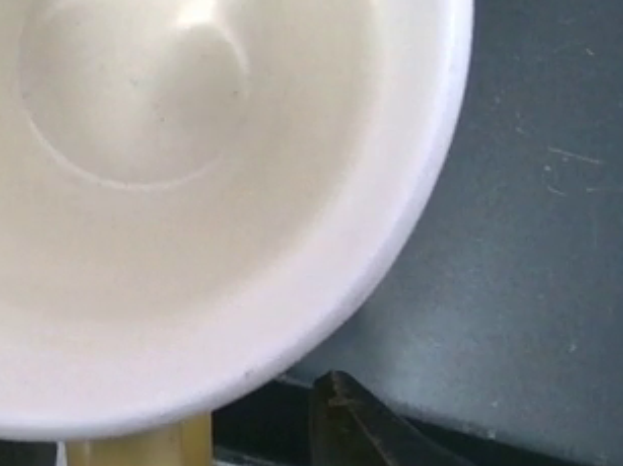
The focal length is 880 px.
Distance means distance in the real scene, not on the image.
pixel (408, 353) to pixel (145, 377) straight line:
0.11 meters
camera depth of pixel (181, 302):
0.10 meters
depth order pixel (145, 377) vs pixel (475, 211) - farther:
pixel (475, 211)
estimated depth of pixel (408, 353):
0.19 meters
